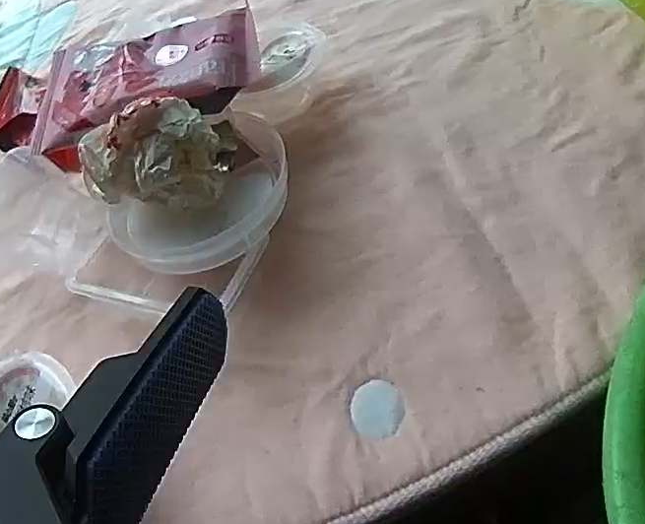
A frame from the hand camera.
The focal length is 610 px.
Verify: the point at x=190, y=469 has smaller depth from the camera than the point at x=89, y=111. True or false?

True

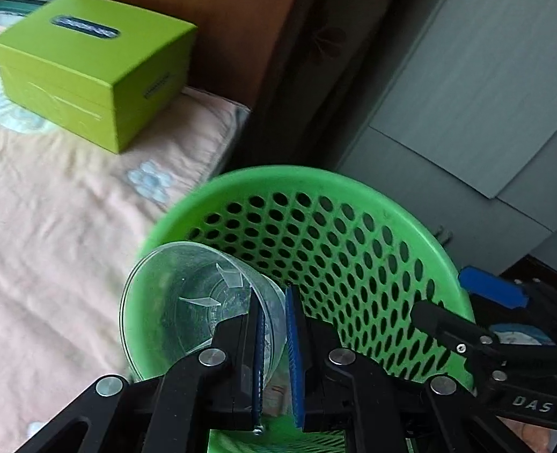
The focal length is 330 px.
Verify: the point at x=367, y=341 has smaller depth from the camera than the point at x=361, y=41. True or false?

True

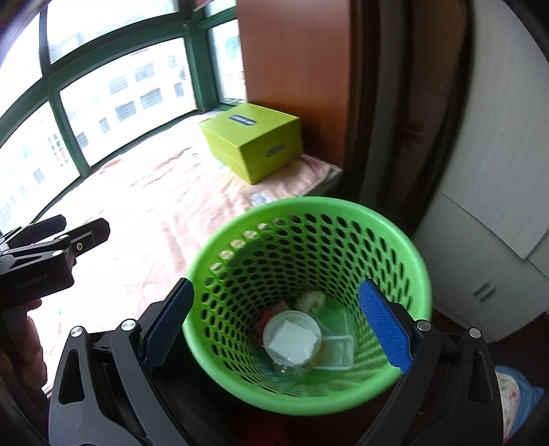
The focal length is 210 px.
Verify: the point at x=379, y=231 has smaller depth from the camera than the point at x=242, y=235. True or false?

True

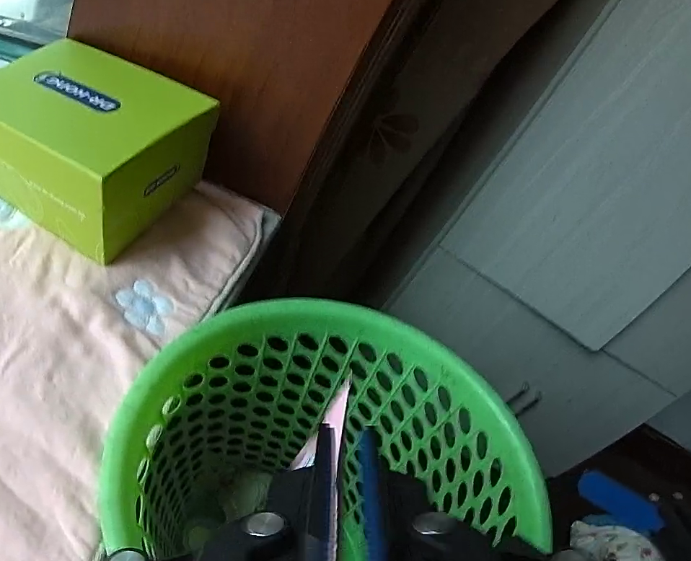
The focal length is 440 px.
Verify: the point at x=478, y=345 has smaller depth from the camera than the point at x=611, y=48. True or false?

False

